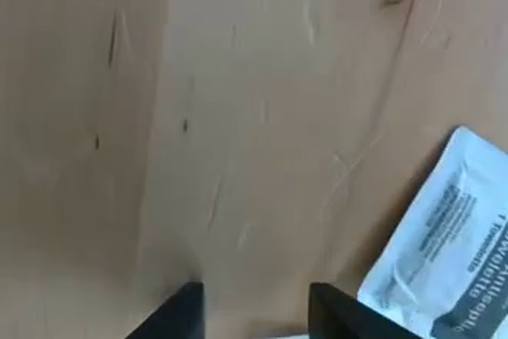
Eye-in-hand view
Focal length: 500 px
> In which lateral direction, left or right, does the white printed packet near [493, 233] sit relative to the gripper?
right
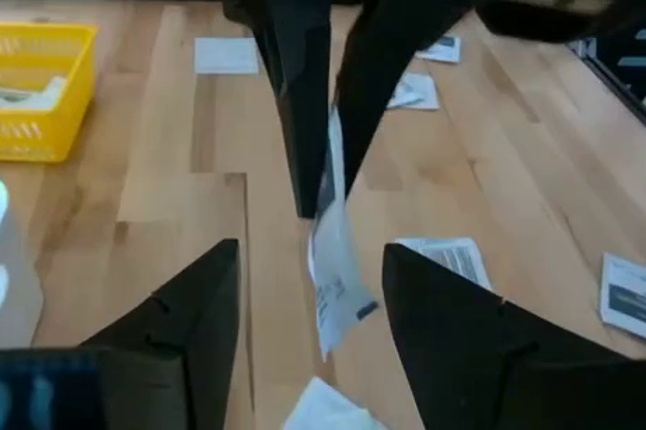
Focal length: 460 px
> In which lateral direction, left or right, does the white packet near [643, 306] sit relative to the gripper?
right
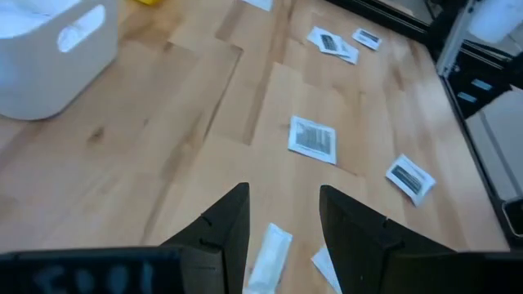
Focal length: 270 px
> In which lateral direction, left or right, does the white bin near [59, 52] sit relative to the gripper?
left
